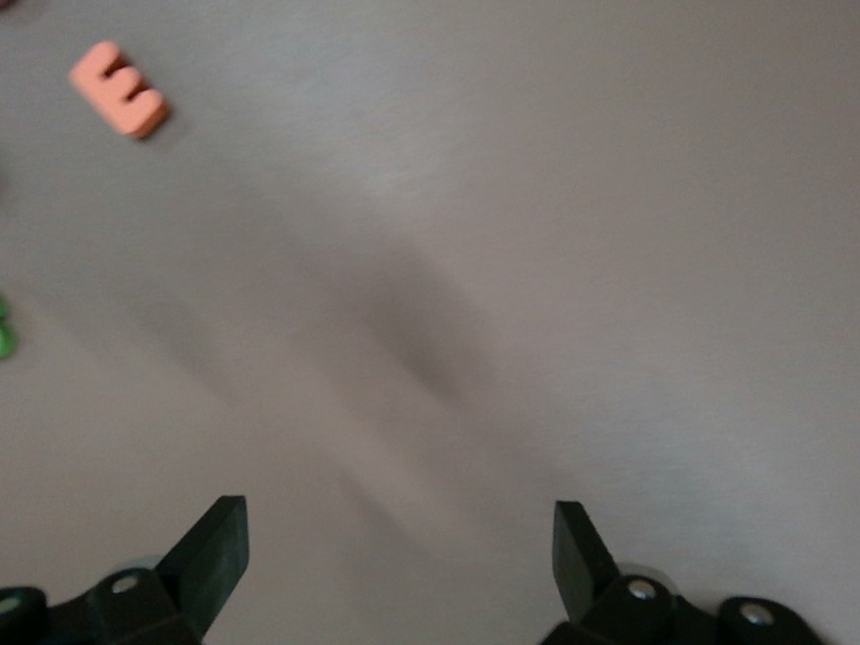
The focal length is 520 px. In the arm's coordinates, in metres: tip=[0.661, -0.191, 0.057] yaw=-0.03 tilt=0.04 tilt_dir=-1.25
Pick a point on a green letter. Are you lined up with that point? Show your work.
Green letter: at (4, 329)
Where the gripper would land: (408, 455)
Error right in the picture ≈ -0.169 m
Error up in the picture ≈ 0.057 m
Picture right, in the arm's axes = (cos(yaw), sin(yaw)) = (cos(-0.03), sin(-0.03)) = (1.000, -0.030)
Picture up, in the arm's axes = (-sin(yaw), cos(yaw)) = (0.030, 1.000)
Move = error right * picture right + error up * picture up = -0.169 * (1.000, -0.030) + 0.057 * (0.030, 1.000) = (-0.167, 0.062) m
New position = tip + move = (0.661, -0.191) + (-0.167, 0.062) = (0.494, -0.129) m
Distance to move = sqrt((-0.167)^2 + 0.062^2) = 0.178 m
Lined up (within 0.02 m)? 0.178 >= 0.02, so no
